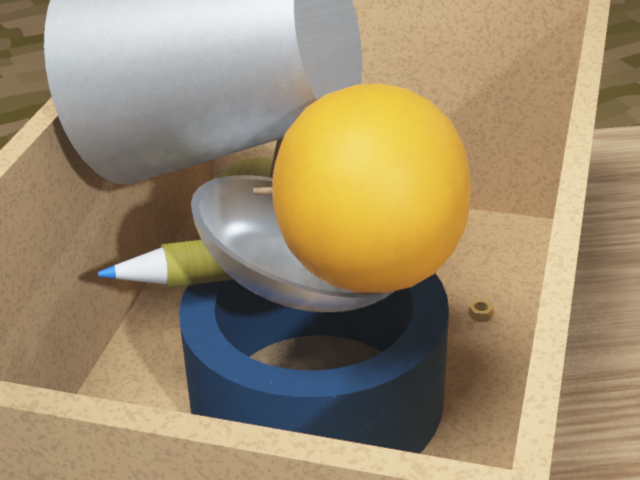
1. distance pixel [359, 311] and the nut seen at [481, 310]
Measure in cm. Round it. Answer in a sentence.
Pixel [359, 311] and the nut seen at [481, 310] sit about 6 cm from each other.
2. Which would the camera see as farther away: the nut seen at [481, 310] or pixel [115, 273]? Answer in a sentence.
As for the nut seen at [481, 310] and pixel [115, 273], the farther away is the nut seen at [481, 310].
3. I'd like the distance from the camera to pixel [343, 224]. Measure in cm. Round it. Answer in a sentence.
The camera sees pixel [343, 224] at a depth of 34 cm.
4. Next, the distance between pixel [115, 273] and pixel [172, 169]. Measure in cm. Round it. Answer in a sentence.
The estimated distance from pixel [172, 169] to pixel [115, 273] is 4 cm.
